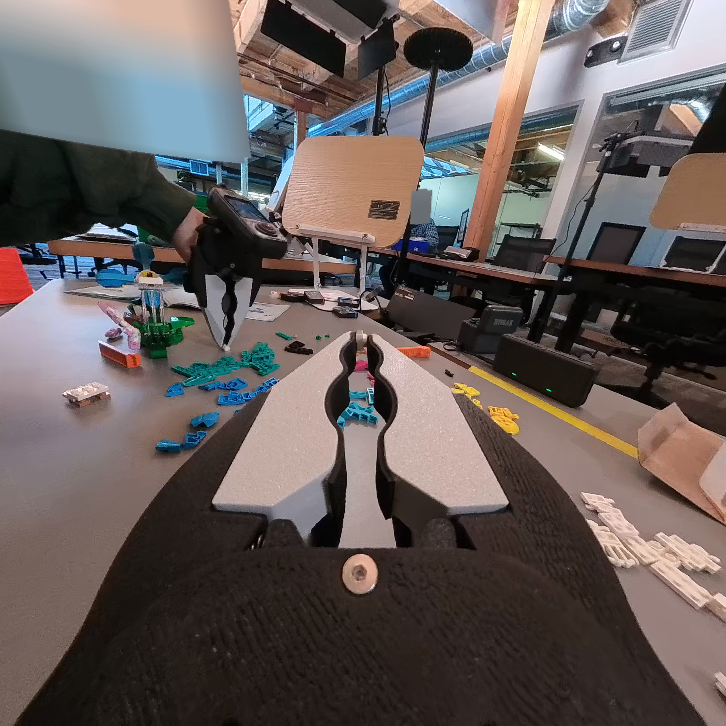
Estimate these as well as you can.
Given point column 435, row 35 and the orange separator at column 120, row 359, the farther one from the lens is point column 435, row 35.
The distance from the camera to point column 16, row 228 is 305 mm.
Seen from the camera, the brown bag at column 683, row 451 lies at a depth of 304 mm.
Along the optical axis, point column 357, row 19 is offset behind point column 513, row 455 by 665 mm.
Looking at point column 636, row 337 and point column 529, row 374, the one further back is point column 636, row 337.
